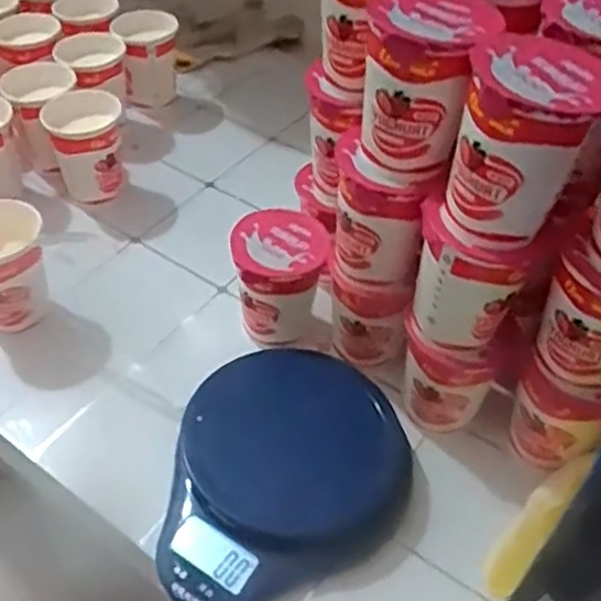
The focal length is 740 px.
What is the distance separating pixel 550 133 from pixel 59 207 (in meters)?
0.470

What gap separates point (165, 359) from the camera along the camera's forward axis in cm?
55.6

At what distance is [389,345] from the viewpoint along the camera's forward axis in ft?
1.737

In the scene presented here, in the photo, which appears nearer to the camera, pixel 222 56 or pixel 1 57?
pixel 1 57

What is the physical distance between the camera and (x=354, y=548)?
44.4 cm

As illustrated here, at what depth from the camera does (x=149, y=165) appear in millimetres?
719

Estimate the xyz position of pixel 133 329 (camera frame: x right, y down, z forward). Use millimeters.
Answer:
(-132, 23, 580)

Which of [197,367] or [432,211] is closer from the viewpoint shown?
[432,211]

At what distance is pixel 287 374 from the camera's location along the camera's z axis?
0.492 meters

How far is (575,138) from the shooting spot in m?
0.339

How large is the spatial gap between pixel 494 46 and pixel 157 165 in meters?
0.436

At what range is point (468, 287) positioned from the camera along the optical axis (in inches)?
16.11

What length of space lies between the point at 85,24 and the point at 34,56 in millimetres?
65

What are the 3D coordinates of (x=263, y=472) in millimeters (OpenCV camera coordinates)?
(-23, 106, 460)

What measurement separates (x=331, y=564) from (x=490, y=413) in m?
0.167

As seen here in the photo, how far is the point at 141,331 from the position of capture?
0.577m

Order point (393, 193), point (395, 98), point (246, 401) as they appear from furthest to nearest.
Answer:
point (246, 401) → point (393, 193) → point (395, 98)

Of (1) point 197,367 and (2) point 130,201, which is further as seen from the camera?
(2) point 130,201

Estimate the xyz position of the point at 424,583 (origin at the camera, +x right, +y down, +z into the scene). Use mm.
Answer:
(73, 168, 449)

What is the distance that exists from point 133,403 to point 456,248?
0.868 ft

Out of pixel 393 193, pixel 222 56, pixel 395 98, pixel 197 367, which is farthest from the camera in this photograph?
pixel 222 56

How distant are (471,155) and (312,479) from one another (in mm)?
218

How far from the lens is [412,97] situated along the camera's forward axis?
0.383 metres
